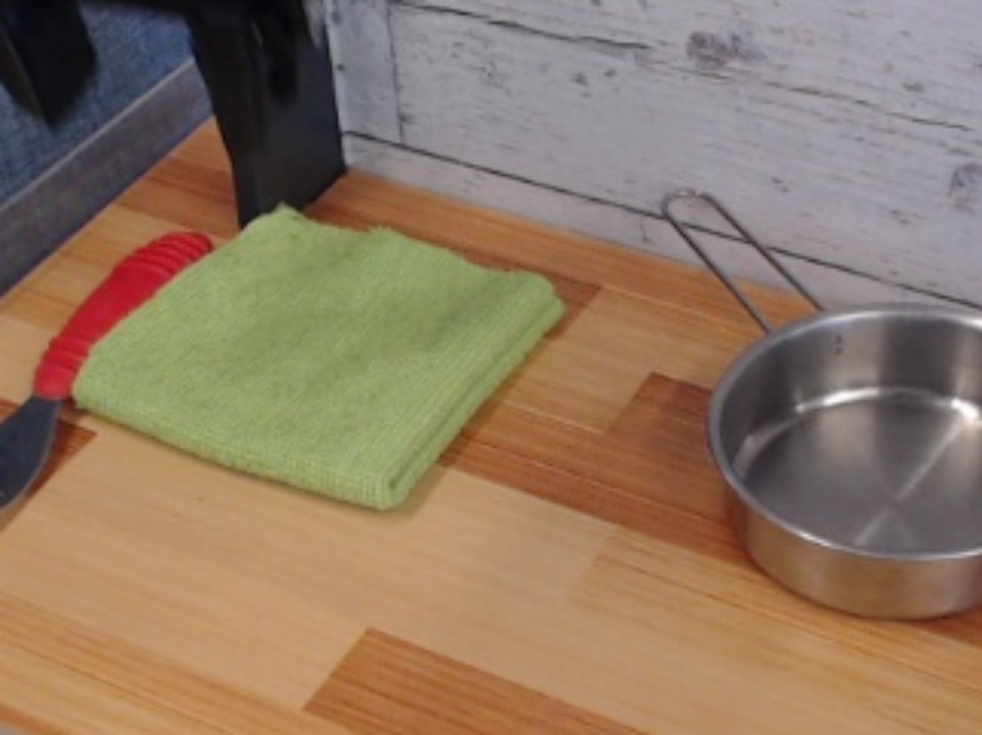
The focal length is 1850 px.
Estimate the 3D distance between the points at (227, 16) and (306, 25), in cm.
1.8
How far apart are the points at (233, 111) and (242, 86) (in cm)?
1.1
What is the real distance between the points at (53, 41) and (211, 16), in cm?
6.6
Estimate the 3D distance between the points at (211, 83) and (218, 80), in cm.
0.2
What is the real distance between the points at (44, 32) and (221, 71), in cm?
5.8
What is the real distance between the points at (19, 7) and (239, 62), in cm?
6.2
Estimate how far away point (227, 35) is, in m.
0.419
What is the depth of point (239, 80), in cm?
43.2
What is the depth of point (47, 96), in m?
0.464
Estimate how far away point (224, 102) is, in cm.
44.1
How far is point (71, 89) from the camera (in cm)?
47.5
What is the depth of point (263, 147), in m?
0.456
